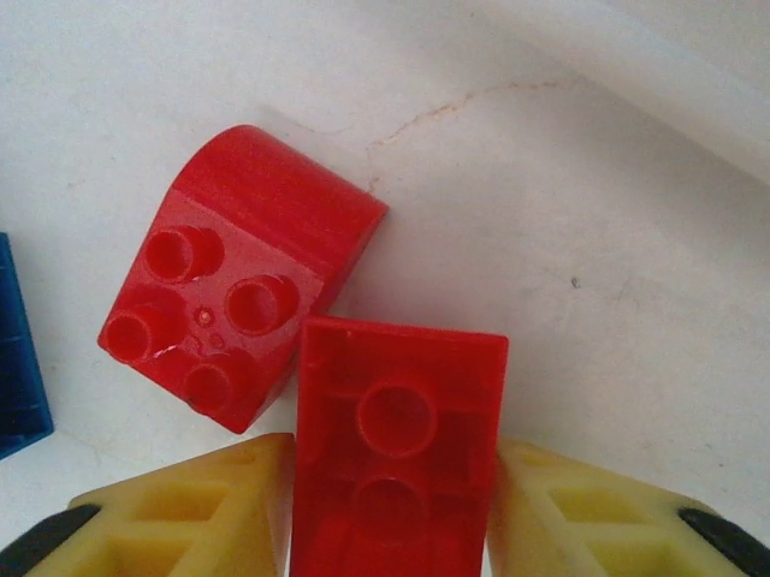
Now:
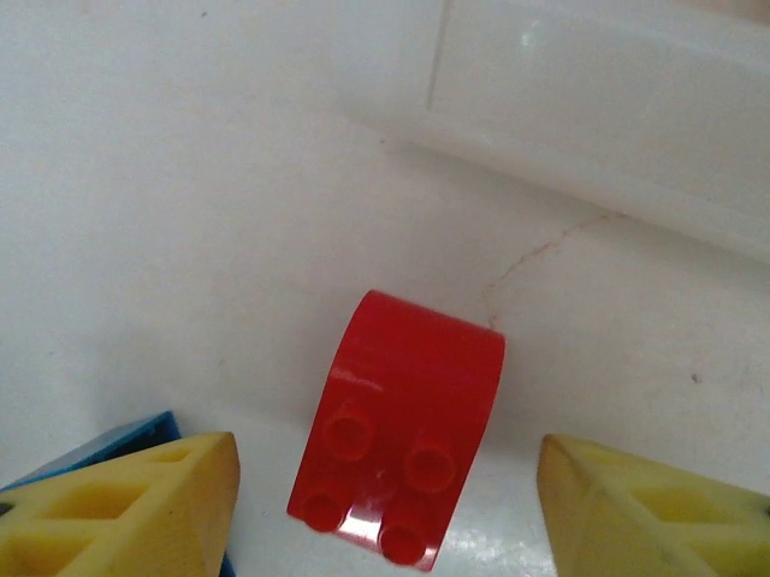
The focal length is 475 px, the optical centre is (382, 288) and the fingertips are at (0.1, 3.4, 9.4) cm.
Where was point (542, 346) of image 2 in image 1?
[421, 220]
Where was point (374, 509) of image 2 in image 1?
[187, 345]
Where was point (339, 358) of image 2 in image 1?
[181, 180]
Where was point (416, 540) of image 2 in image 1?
[227, 387]
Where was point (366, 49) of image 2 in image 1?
out of view
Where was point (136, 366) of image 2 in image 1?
out of view
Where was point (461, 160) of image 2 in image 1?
out of view
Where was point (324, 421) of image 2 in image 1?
[148, 239]
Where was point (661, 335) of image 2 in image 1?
[548, 228]
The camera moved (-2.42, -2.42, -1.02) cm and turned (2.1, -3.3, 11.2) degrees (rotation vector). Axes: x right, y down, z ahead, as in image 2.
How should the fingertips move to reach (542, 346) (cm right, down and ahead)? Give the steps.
In image 1: (421, 220)
Lens distortion: small
Corrected for the turn = (421, 220) rotated by (-2.1, 3.3, -11.2) degrees = (436, 228)
Disparity in y = 228 - 346 = -118 px
Pixels from centre = 228 - 288 = -60 px
Depth = (focal length × move down - pixels from centre × move ahead) / disparity = (475 × (-2.42) - (-60) × (-1.02)) / (-118) = (-1149.5 - 61.2) / (-118) = -1210.7 / (-118) = 10.3 cm
Right of the camera = (x - centre x) × depth / focal length = (542 - 382) × 10.3 / 475 = 3.5 cm
Down from the camera = (y - centre y) × depth / focal length = (346 - 288) × 10.3 / 475 = 1.3 cm
Offset = (right, down, depth) - fingertips = (3.5, 1.3, 10.3) - (0.1, 3.4, 9.4) = (3.4, -2.1, 0.9) cm
Between the fingers? no
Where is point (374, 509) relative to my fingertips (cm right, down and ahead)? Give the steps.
In image 1: (187, 345)
Lens distortion: small
Corrected for the turn = (187, 345) rotated by (-2.1, 3.3, -11.2) degrees = (233, 395)
Disparity in x = 233 - 374 = -141 px
Pixels from centre = 233 - 382 = -149 px
Depth = (focal length × move right - pixels from centre × move ahead) / disparity = (475 × (-2.42) - (-149) × (-1.02)) / (-141) = (-1149.5 - 151.98) / (-141) = -1301.48 / (-141) = 9.2 cm
Right of the camera = (x - centre x) × depth / focal length = (374 - 382) × 9.2 / 475 = -0.2 cm
Down from the camera = (y - centre y) × depth / focal length = (509 - 288) × 9.2 / 475 = 4.3 cm
Offset = (right, down, depth) - fingertips = (-0.2, 4.3, 9.2) - (0.1, 3.4, 9.4) = (-0.3, 0.9, -0.2) cm
Between the fingers? yes
